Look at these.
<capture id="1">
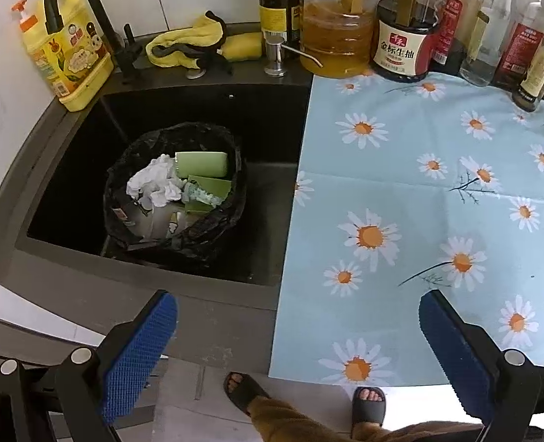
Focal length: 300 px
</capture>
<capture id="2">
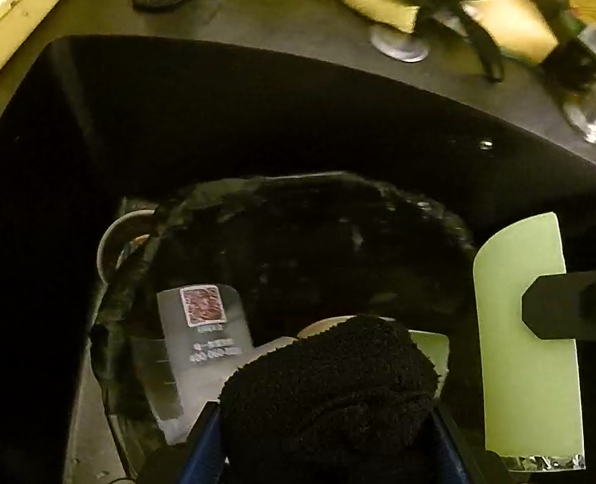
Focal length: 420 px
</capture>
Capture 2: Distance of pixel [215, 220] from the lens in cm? 23.7
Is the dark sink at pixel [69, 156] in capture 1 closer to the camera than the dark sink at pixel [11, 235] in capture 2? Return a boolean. false
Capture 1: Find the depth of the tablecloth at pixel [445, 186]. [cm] 31.6
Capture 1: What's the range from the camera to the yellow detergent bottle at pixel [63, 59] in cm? 37.6
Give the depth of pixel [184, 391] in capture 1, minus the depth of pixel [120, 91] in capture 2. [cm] 76.9
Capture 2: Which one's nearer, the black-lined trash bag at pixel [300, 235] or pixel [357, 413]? pixel [357, 413]
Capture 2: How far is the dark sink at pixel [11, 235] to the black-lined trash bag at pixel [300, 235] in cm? 18.8
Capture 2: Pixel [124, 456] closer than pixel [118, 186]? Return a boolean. true
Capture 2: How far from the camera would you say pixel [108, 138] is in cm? 27.7
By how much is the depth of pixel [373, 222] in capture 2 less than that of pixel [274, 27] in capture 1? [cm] 13.2
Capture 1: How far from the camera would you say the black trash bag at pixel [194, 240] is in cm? 37.4
